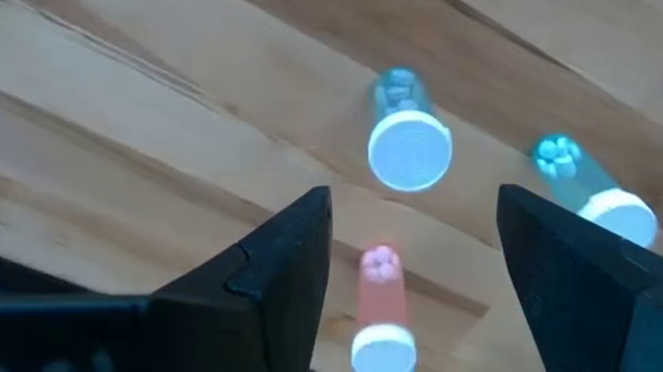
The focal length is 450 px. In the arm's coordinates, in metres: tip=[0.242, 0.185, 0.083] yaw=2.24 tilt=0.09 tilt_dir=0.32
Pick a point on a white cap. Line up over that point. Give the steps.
White cap: at (412, 141)
Spot straight below the gripper: (415, 141)
Error right in the image: about -0.001 m
Error up in the image: about 0.001 m
Image right, in the arm's axes = (cos(yaw), sin(yaw)) = (cos(2.24), sin(2.24)) = (-0.620, 0.784)
Image up, in the arm's axes = (-sin(yaw), cos(yaw)) = (-0.784, -0.620)
Move = error right * image right + error up * image up = -0.001 * (-0.620, 0.784) + 0.001 * (-0.784, -0.620) = (0.000, -0.001) m
New position = tip + move = (0.242, 0.185) + (0.000, -0.001) = (0.242, 0.184) m
Length of the move = sqrt(0.000^2 + (-0.001)^2) = 0.001 m
Lined up to begin with (within 0.02 m)? 0.001 < 0.02, so yes
